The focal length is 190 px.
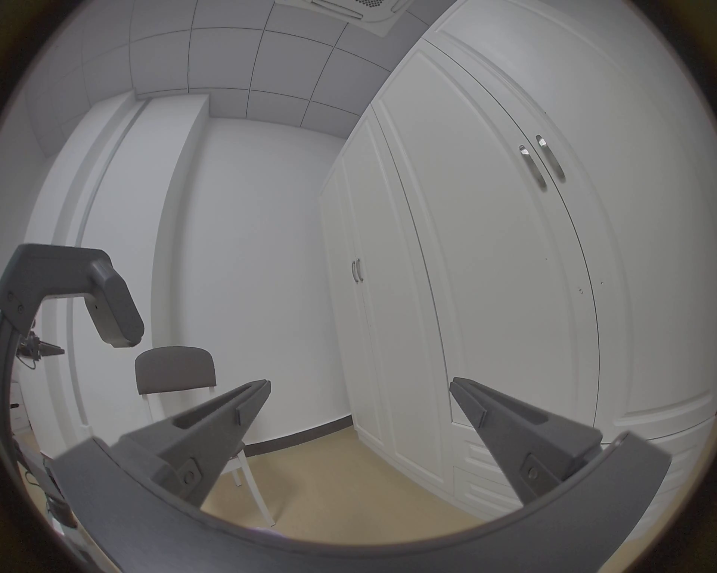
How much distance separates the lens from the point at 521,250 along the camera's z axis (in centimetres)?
33.2

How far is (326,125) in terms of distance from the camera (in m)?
1.755

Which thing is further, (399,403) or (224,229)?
(224,229)

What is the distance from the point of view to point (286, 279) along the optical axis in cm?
134.0

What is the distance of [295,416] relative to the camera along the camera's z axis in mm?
1137

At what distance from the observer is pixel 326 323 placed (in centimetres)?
140.8

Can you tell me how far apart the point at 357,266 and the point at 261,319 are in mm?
760

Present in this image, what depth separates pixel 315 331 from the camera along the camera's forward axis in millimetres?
1358

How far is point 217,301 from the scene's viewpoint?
107.9 cm

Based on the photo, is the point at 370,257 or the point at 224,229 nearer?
the point at 370,257

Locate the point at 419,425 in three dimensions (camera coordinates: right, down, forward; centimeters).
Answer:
(23.1, 52.3, 61.8)

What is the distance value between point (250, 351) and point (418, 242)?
1.166 m

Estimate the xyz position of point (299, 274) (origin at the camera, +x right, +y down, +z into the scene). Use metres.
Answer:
(-0.430, -0.093, 1.395)

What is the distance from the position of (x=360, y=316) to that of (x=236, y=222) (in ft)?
3.702

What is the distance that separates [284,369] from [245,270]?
2.347ft

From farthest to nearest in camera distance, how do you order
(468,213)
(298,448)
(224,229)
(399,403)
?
(224,229) → (298,448) → (399,403) → (468,213)

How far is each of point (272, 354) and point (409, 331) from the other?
95.1 centimetres

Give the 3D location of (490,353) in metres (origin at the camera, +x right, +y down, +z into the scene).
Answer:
(0.326, 0.162, 0.404)

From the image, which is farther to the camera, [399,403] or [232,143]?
[232,143]

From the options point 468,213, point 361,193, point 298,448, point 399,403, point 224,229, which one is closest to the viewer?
point 468,213

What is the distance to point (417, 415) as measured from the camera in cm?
62.5

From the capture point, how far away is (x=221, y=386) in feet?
3.182

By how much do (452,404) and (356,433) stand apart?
3.333ft
